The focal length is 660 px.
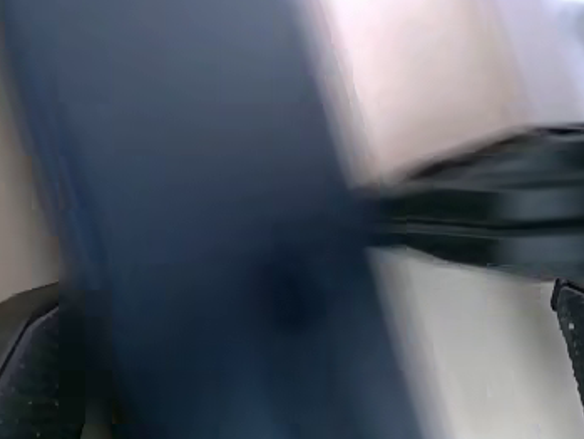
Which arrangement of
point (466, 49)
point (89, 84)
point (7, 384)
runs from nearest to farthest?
point (7, 384), point (89, 84), point (466, 49)

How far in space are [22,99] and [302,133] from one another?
0.195 ft

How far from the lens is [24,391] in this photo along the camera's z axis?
70mm

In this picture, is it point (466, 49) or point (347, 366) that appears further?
point (466, 49)

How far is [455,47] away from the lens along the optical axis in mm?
207

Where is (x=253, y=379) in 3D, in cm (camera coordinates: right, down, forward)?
(-0.6, 2.6, 10.5)

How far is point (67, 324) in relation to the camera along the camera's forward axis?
0.268ft

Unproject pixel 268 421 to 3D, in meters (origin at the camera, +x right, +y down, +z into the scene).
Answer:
(-0.004, 0.033, 0.106)

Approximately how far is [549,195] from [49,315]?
0.315 ft

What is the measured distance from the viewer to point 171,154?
103 millimetres

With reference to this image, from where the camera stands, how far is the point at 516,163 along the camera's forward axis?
5.16 inches

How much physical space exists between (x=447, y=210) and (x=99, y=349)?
7.3cm

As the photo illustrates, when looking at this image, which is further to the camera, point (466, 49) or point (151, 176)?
point (466, 49)

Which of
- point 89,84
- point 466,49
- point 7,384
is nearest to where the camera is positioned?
point 7,384

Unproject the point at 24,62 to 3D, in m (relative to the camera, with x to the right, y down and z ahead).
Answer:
(-0.036, -0.021, 0.088)

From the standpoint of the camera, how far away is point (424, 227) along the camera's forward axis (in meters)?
0.133

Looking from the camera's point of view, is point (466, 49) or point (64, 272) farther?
point (466, 49)

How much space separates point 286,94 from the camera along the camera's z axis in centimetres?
13.3

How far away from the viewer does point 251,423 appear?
0.103 meters

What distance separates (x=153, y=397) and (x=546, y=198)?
8.4cm

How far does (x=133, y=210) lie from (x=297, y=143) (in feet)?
0.149

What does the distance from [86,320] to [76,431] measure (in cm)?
1.4

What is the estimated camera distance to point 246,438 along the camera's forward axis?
0.102m
